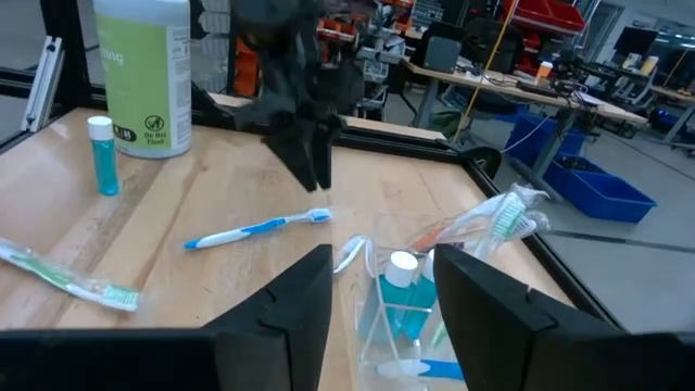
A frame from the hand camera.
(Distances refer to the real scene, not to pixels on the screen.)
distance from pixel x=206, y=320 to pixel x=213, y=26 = 101in.
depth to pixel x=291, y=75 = 15in.
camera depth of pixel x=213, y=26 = 94in.
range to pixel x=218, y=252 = 15in.
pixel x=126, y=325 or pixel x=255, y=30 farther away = Pixel x=255, y=30.
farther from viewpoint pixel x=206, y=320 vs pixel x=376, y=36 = Pixel x=376, y=36.
